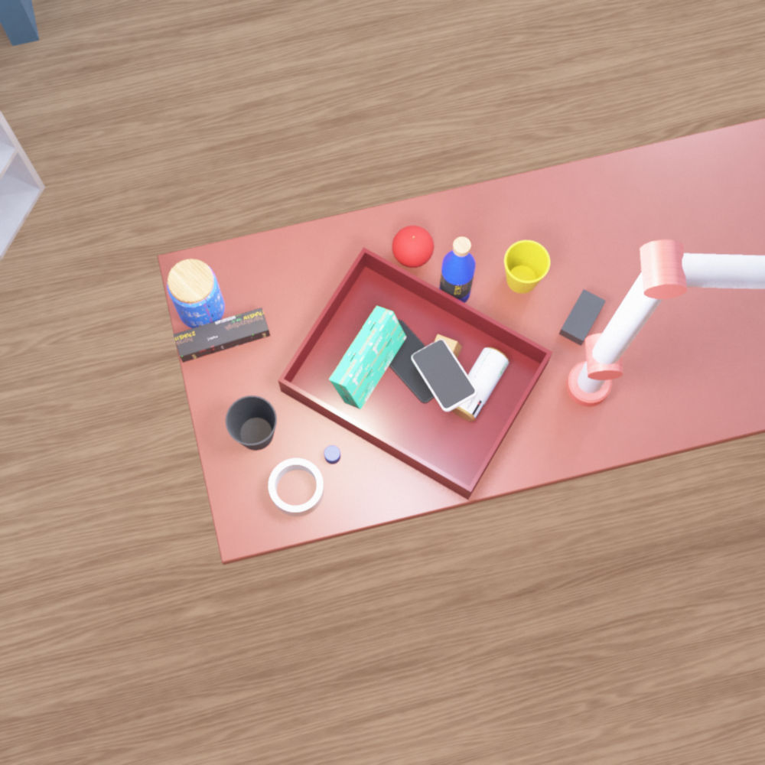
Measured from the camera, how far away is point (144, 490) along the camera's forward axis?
3.252 m

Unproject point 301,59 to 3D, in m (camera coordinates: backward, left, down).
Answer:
(-3.598, 0.227, -0.909)

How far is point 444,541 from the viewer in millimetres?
3216

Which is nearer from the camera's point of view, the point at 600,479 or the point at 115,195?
the point at 600,479

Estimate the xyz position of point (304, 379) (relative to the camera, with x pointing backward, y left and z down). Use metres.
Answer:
(-2.380, 0.144, -0.006)

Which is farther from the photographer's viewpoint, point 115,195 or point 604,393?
point 115,195

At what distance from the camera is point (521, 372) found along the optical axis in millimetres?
2384

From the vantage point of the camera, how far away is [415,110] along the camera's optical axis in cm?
355.3

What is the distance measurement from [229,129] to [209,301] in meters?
1.365

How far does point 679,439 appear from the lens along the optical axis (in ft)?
7.716

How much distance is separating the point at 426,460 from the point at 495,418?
150mm

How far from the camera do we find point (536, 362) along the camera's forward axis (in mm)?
2390

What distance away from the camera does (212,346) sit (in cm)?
236.3

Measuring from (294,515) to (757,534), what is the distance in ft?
4.743

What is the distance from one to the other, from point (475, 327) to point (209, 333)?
49.7 centimetres

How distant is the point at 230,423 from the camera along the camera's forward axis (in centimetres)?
228.4

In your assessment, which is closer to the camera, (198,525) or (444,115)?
(198,525)
